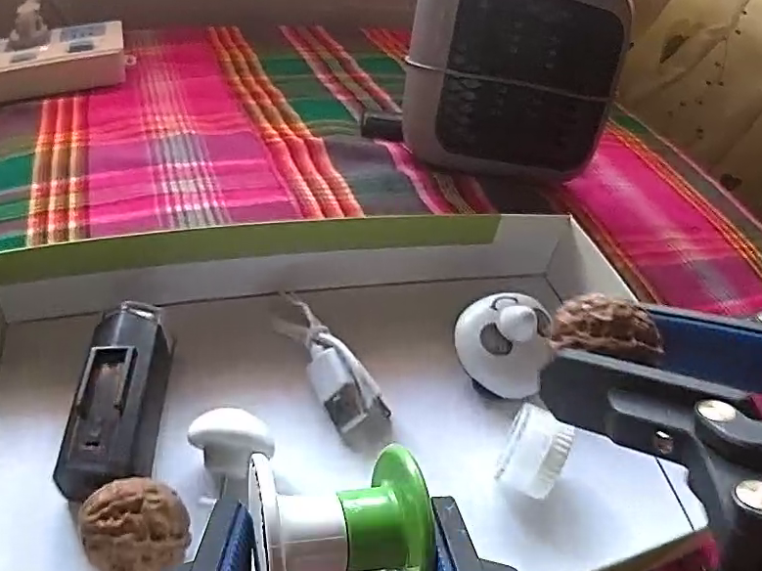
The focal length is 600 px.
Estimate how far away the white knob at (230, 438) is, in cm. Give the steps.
Actual size ≈ 2.0 cm
Edge pixels: (204, 463), (256, 416)
Size in the image = √((256 - 204)² + (463 - 416)²) = 70 px
Distance = focal length · actual size / size in the image = 600 · 2.0 / 70 = 17.1 cm
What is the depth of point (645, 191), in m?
0.361
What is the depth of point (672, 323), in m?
0.145
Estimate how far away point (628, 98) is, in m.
0.550
